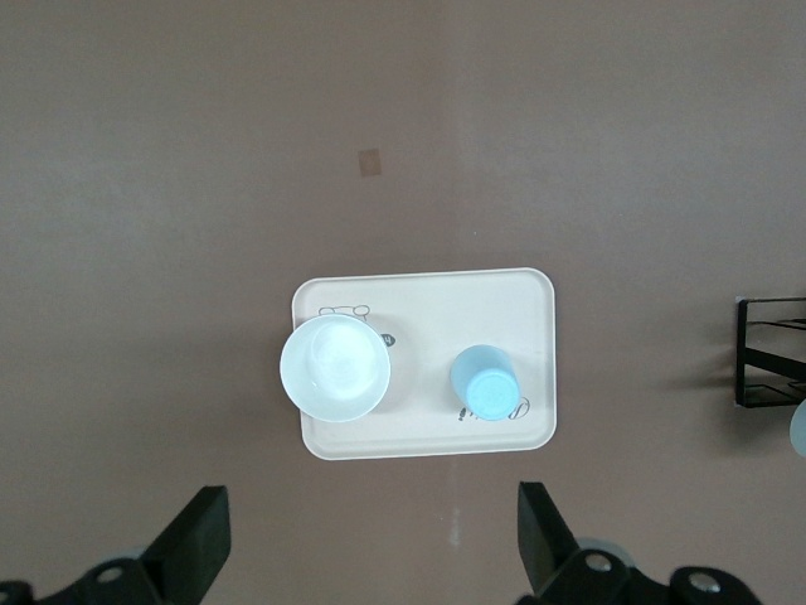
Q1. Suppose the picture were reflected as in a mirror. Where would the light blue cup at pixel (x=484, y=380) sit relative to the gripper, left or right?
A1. left

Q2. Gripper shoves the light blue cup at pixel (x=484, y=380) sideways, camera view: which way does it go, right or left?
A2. right

